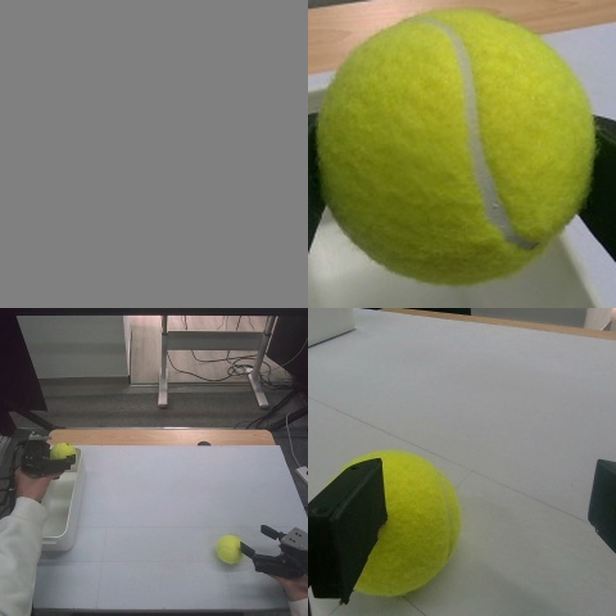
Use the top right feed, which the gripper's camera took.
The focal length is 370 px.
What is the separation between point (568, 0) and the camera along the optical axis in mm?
389

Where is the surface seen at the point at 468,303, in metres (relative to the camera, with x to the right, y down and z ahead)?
(0.003, 0.077, 0.190)

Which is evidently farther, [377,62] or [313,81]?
[313,81]

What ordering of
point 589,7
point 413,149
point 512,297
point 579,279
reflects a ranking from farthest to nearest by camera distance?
point 589,7
point 512,297
point 579,279
point 413,149

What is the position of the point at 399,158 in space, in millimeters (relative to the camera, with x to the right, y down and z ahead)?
(-10, 1, 60)

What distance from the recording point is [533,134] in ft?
0.205

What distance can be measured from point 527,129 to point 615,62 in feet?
0.940

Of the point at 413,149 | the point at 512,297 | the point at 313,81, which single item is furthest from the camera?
the point at 313,81

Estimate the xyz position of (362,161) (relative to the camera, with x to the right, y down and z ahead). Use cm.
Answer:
(-1.7, 0.1, 6.3)

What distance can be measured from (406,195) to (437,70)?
0.021 metres

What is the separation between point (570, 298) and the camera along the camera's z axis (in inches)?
5.05

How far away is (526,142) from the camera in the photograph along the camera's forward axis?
0.062 metres

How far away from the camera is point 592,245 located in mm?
225

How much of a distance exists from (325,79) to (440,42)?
213 millimetres

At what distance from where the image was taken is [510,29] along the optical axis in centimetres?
7.1

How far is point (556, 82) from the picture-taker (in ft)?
0.224

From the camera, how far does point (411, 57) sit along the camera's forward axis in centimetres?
6.3

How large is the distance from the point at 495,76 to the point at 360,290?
0.158 metres

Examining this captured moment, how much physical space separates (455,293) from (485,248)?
13.8cm

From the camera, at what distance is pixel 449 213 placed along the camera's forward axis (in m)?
0.061

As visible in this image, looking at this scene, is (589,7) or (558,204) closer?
(558,204)

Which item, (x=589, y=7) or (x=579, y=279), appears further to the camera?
(x=589, y=7)

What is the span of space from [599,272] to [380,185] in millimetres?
190
